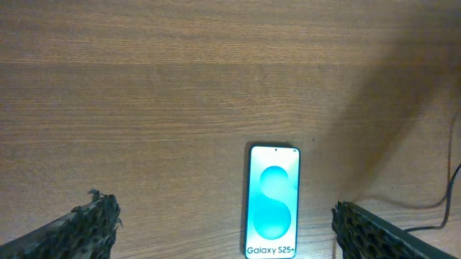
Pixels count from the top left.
Q: How much does the wrist need to advance for the fingertips to be even with the phone at [271, 236]? Use m. No need to be exact. Number only.
A: 0.16
Q: Tell me whether the phone at [271, 236] is left or right of the end effector.
A: right
